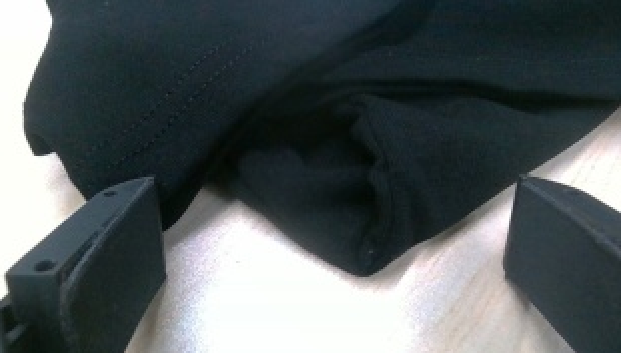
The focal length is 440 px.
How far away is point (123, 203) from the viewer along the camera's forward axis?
77 millimetres

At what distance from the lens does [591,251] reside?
0.071 metres

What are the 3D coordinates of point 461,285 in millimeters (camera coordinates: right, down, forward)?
(35, 25, 102)

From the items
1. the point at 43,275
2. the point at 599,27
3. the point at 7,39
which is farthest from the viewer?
the point at 7,39

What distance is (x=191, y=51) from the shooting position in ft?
0.326

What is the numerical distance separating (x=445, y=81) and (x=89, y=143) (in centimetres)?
8.0

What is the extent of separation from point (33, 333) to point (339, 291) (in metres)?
0.058

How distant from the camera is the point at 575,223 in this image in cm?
7.3

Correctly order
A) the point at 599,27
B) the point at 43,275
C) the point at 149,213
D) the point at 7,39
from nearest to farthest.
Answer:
1. the point at 43,275
2. the point at 149,213
3. the point at 599,27
4. the point at 7,39

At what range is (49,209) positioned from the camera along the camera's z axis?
9.4 centimetres

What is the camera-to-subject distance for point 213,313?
0.314ft

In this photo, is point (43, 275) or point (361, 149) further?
point (361, 149)

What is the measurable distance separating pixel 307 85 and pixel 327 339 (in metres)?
0.055

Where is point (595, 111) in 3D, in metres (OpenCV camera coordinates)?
(0.067, -0.015, 0.104)

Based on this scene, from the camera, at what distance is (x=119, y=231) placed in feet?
0.238

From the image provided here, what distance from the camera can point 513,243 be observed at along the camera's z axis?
89 millimetres

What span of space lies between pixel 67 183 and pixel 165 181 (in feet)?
0.088

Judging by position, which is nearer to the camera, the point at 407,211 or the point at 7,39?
the point at 407,211

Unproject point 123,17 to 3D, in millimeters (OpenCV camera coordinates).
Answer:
(-48, -41, 110)

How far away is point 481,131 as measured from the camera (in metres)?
0.093

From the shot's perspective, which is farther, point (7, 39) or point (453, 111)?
point (7, 39)

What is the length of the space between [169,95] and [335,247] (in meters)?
0.050

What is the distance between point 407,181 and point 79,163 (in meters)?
0.070
